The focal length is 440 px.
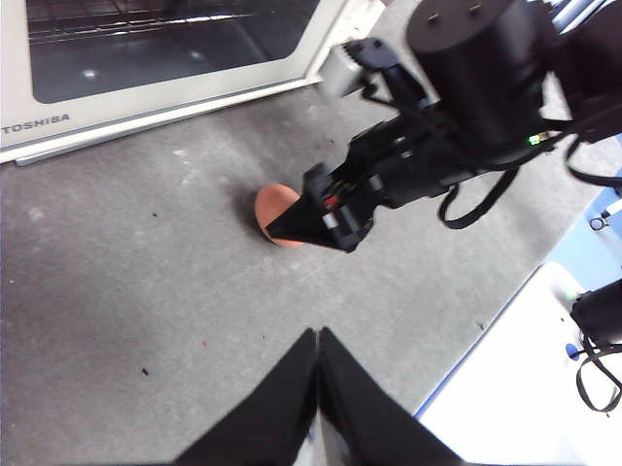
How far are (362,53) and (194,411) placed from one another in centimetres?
26.3

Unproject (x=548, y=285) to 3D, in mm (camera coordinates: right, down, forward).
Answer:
(277, 63, 534)

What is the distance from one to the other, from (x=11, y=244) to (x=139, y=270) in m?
0.082

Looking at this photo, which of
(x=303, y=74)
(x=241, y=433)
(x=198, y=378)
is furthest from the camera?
(x=303, y=74)

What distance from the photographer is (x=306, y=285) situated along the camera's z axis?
1.262 ft

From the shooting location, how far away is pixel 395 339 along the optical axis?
1.308 ft

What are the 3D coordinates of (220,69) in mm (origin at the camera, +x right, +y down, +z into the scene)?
(-81, -135, 364)

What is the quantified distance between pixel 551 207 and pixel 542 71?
18.22 inches

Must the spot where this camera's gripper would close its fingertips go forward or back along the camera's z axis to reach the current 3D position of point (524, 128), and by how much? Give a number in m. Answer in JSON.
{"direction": "forward", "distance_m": 0.112}

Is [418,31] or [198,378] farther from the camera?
[198,378]

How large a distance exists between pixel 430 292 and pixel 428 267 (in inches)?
1.15

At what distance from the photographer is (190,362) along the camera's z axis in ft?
1.024

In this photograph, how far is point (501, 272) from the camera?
1.669ft

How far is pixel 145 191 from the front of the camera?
1.178 feet

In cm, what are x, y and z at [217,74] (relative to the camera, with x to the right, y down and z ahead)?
(-8.3, -13.2, 36.6)

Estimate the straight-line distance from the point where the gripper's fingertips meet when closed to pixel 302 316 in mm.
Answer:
249

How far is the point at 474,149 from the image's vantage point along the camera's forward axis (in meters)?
0.258

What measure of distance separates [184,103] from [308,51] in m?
0.133

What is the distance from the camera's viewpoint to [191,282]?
13.41 inches

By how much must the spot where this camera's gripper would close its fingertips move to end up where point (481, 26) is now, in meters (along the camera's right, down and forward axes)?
(0.073, -0.123, 0.077)

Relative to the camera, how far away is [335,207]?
0.306m

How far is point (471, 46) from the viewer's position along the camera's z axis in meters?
0.205

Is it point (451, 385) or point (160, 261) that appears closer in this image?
point (160, 261)

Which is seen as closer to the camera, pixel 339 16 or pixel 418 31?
pixel 418 31

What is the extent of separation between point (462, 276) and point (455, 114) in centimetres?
27.0

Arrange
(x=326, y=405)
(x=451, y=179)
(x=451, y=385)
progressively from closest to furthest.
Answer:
(x=326, y=405) < (x=451, y=179) < (x=451, y=385)

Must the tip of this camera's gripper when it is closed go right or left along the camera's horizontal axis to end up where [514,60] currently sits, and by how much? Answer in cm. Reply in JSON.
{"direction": "right", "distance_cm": 9.2}
